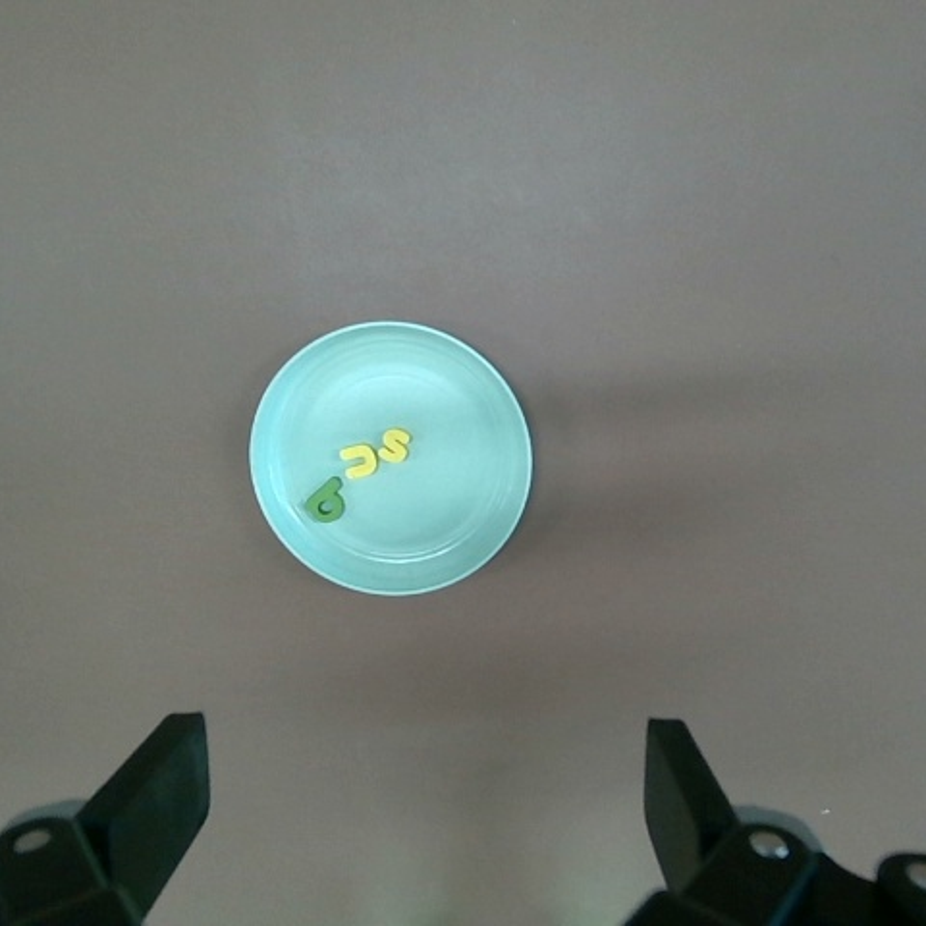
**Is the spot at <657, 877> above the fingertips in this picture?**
no

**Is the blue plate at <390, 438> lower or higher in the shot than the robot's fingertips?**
higher

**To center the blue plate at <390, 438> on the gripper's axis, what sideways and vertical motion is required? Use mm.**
left by 53mm, then up by 35mm

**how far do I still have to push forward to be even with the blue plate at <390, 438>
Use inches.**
15in

